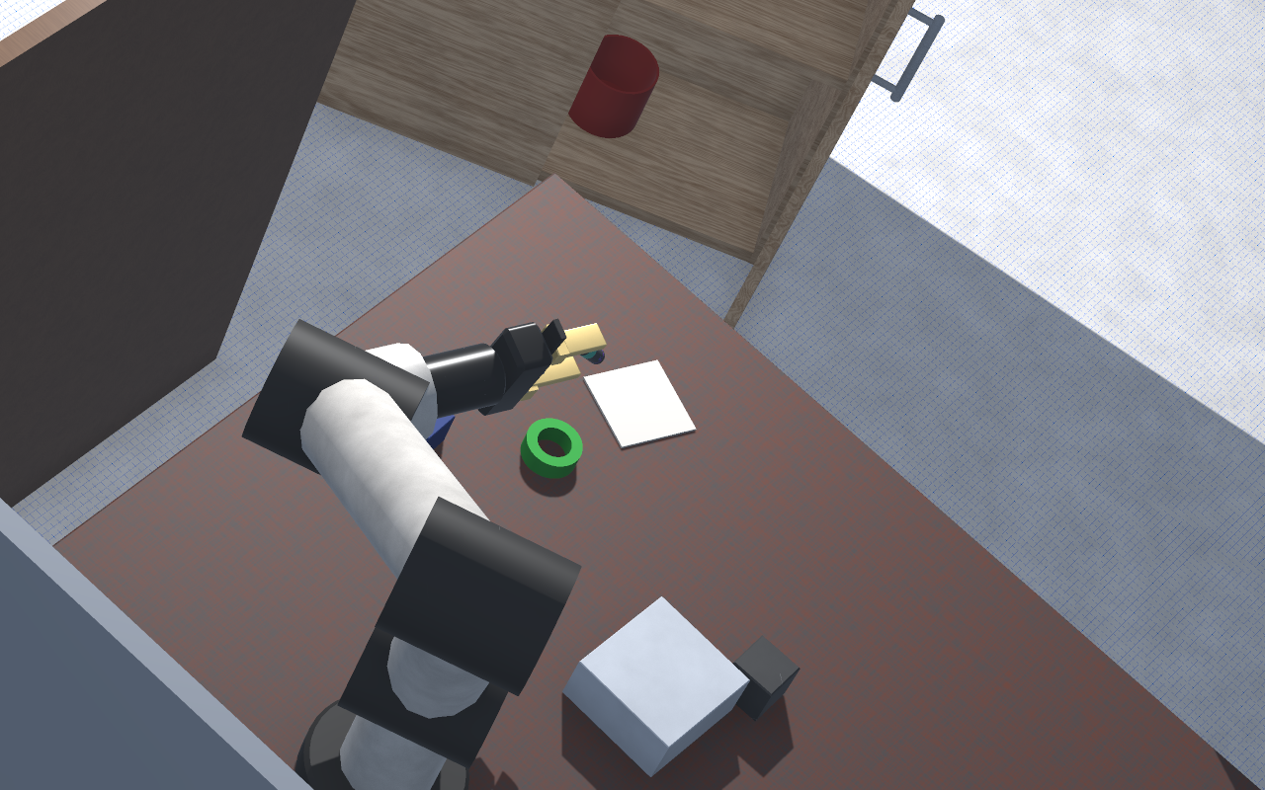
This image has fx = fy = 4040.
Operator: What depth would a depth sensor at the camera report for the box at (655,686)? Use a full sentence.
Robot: The box at (655,686) lies at roughly 3.42 meters from the camera.
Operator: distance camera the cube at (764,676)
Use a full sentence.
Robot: The camera sees the cube at (764,676) at a depth of 3.46 meters.
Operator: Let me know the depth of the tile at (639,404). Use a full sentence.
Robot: The z-distance from the camera to the tile at (639,404) is 3.65 meters.
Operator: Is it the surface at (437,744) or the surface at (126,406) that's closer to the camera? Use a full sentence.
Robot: Of the surface at (437,744) and the surface at (126,406), nearest the camera position is the surface at (437,744).
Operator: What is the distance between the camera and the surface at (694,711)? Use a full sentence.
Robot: The surface at (694,711) is at a depth of 3.41 meters.
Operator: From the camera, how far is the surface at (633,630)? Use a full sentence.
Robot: The depth of the surface at (633,630) is 3.44 meters.
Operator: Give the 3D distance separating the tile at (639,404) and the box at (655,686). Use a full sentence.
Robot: A string stretched from the tile at (639,404) to the box at (655,686) would measure 0.34 meters.
